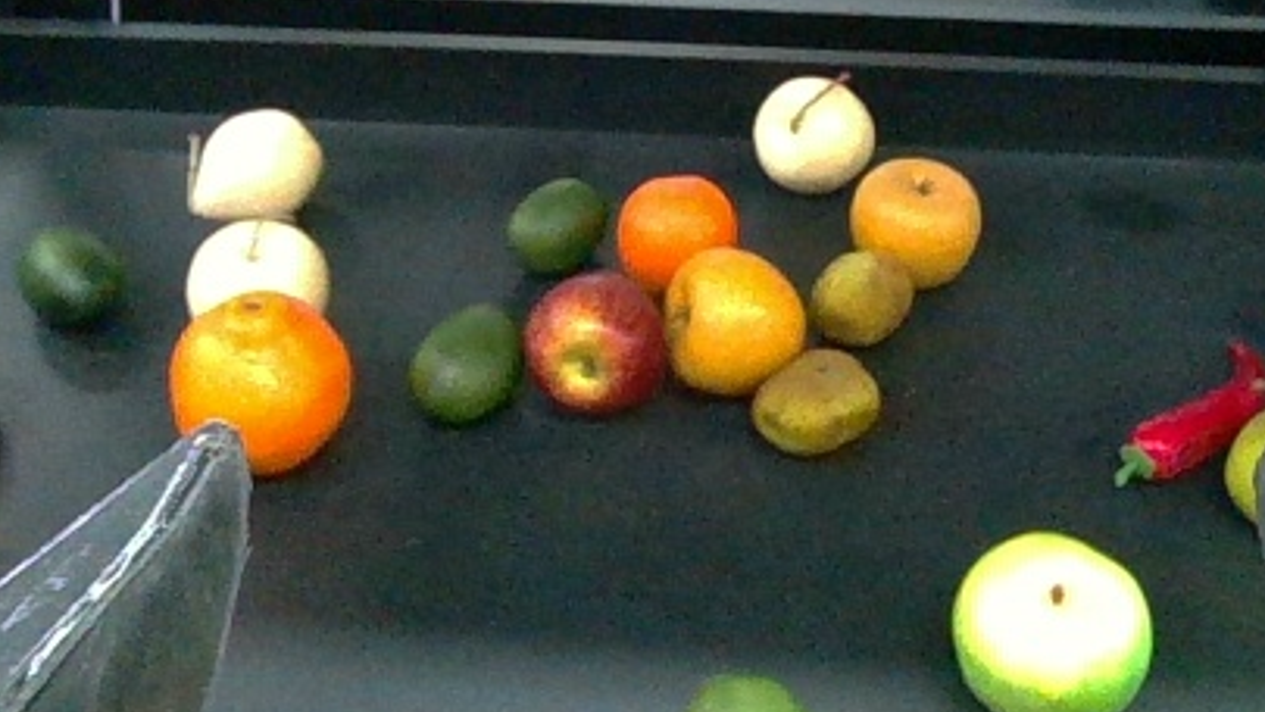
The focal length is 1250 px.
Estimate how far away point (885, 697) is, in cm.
56.8
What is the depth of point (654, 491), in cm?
67.9
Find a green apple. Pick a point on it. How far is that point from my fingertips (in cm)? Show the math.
Where the fingertips would meet: pixel (737, 473), depth ~ 10.0 cm
Green apple: pixel (1054, 629), depth ~ 53.1 cm
Forward = object depth - fingertip depth = 53.1 - 10.0 = 43.1 cm
Right of the fingertips ~ 17.0 cm
Down from the fingertips ~ 16.4 cm
Distance = sqrt(forward**2 + right**2 + down**2) = sqrt(43.1**2 + 17.0**2 + 16.4**2) = 49.1 cm
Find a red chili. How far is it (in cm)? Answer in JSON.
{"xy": [1185, 435], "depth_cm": 68.7}
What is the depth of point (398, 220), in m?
0.911
